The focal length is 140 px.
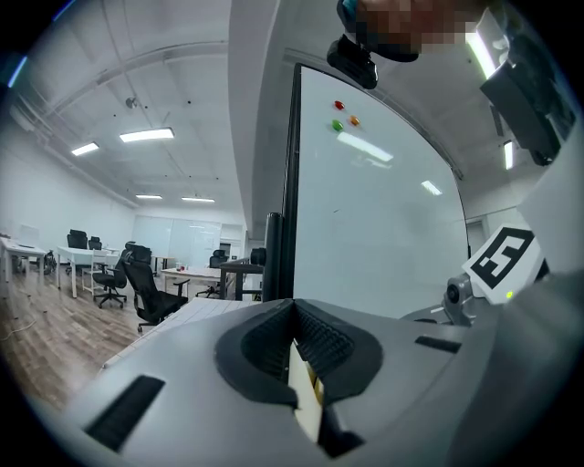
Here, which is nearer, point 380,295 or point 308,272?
point 308,272

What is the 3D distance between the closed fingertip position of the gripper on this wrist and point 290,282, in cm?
6.0

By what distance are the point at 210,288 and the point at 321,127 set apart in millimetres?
3241

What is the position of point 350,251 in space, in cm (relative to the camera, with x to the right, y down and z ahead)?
(9.1, 2.8, 20.4)

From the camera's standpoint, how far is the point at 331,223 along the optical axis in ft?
0.659

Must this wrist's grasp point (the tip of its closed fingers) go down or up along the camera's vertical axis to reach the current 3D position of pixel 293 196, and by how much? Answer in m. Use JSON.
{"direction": "up", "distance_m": 0.105}

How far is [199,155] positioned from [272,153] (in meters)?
2.581

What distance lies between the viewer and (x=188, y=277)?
159.6cm

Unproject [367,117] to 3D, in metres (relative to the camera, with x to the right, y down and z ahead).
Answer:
(0.215, -0.335, 0.297)

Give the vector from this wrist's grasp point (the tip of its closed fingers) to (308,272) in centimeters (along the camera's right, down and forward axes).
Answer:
(1.4, -0.1, 7.0)

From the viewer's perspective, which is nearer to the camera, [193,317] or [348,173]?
[348,173]

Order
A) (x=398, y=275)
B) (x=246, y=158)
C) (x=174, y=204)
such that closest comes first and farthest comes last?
(x=398, y=275)
(x=246, y=158)
(x=174, y=204)

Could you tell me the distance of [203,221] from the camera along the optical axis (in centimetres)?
415.2

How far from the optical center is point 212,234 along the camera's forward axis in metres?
4.159

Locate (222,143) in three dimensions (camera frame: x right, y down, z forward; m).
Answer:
(-1.566, -2.009, 2.561)

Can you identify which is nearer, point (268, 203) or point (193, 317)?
point (193, 317)

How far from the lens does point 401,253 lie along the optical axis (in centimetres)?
24.6

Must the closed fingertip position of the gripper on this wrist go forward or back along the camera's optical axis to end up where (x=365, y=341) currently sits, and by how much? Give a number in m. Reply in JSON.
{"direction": "back", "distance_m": 0.066}

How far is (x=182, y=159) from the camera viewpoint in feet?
9.138

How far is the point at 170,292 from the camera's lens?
1448 mm

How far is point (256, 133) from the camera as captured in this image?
3.600 ft

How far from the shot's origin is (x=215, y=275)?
182.7 cm

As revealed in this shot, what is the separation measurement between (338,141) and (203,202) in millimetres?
5217

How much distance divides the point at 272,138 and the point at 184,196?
440.8 cm

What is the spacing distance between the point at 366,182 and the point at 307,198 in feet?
0.448

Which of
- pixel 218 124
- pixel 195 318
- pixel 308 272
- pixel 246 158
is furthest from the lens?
pixel 218 124

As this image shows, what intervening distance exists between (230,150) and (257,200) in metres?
1.570
